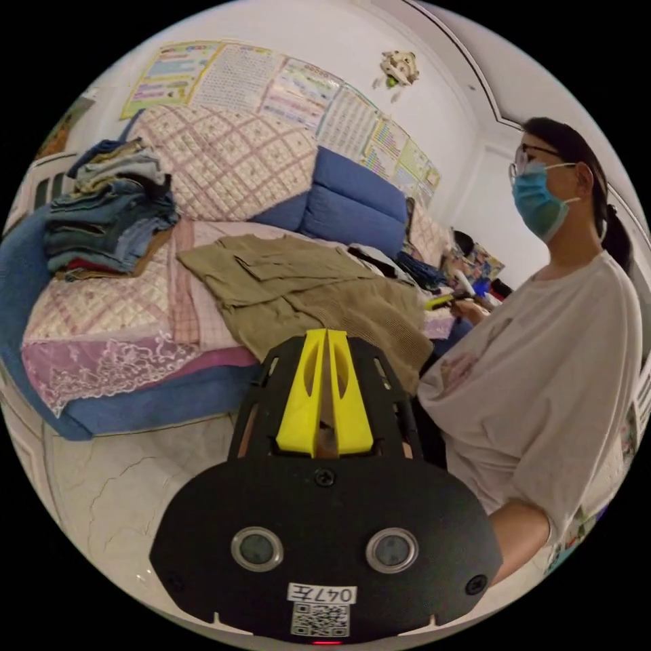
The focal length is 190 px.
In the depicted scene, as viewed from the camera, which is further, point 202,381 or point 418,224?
point 418,224

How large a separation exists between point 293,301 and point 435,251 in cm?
313.4

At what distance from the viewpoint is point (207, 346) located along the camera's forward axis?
42.7 centimetres

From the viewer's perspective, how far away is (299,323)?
21.01 inches

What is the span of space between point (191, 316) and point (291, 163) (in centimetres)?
126.7

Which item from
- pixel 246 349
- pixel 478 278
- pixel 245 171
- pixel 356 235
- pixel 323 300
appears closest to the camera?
pixel 246 349

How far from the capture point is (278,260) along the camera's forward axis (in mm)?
810

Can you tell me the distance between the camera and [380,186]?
161.0cm

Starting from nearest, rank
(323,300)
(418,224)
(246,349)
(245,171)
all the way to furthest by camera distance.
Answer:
(246,349), (323,300), (245,171), (418,224)

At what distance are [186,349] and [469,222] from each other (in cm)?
482.6

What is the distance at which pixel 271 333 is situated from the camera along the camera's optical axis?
0.473m

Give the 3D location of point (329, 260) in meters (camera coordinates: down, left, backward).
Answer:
(-0.425, -0.002, -1.087)

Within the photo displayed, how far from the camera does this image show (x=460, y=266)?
2757 mm

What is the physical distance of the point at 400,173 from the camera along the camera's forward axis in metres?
2.062

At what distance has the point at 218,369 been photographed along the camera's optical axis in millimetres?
552

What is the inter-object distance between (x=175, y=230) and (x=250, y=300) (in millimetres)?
699

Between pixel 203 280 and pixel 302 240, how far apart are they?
0.852 m

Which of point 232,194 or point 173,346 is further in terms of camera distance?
point 232,194

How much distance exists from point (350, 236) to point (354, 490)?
1.801 meters

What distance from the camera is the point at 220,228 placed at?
35.10 inches

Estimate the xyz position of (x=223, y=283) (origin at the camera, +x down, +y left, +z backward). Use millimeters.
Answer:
(-155, 333, -537)

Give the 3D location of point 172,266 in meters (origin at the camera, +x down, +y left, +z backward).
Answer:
(-0.232, 0.555, -0.518)
